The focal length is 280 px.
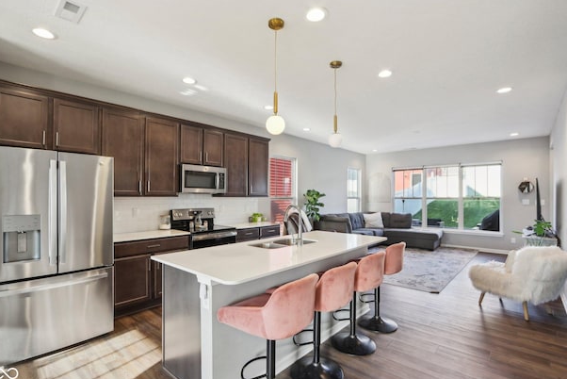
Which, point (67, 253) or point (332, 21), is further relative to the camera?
point (67, 253)

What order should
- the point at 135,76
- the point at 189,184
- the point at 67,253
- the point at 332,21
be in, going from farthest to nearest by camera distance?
the point at 189,184, the point at 135,76, the point at 67,253, the point at 332,21

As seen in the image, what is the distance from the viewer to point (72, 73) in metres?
3.13

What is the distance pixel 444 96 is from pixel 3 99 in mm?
4988

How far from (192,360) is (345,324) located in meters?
1.71

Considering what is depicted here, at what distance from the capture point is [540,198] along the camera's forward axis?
6.43m

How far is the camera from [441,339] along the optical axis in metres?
2.79

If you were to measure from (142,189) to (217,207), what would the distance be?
1.40 metres

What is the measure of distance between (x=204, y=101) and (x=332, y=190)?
451cm

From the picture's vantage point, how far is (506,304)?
372cm

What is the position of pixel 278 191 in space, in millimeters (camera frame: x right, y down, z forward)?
(-113, 53, 6101)

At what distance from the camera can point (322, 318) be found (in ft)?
9.17

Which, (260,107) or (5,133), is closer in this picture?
(5,133)

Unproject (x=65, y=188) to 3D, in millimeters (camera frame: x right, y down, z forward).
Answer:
(-2044, -12, 2648)

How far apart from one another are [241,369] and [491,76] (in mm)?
3861

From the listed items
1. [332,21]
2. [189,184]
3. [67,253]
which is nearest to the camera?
[332,21]

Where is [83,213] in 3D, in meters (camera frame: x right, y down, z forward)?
(-1.95, 0.24, 2.76)

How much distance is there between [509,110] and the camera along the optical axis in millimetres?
4532

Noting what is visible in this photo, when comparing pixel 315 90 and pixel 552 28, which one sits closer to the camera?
pixel 552 28

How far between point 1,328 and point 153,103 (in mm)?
2999

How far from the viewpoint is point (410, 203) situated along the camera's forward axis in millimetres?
8558

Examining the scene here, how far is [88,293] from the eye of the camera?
276cm

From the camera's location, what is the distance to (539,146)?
6.52 meters
